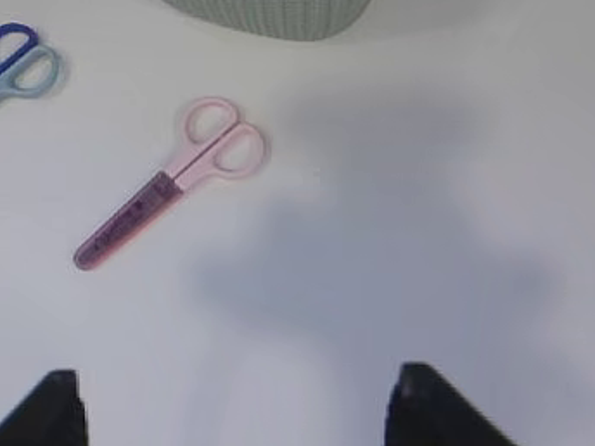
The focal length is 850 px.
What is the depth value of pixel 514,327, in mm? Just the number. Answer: 439
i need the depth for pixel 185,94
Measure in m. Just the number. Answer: 0.479
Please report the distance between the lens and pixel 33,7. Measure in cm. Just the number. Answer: 49.7
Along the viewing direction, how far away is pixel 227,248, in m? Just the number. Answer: 0.453
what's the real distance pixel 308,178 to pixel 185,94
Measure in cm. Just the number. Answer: 8.7
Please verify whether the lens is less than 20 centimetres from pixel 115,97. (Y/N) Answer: N
